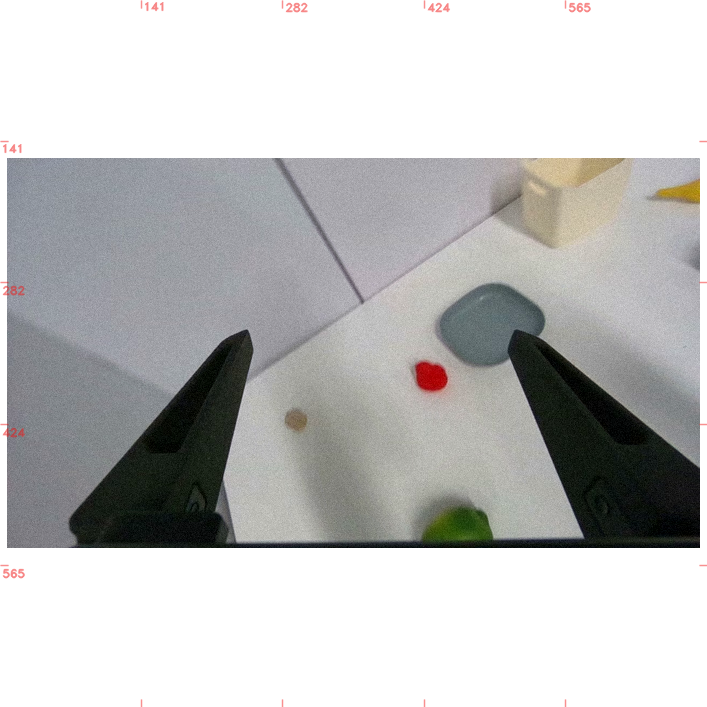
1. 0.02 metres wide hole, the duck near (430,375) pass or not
nope
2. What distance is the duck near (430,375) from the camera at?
0.530 metres
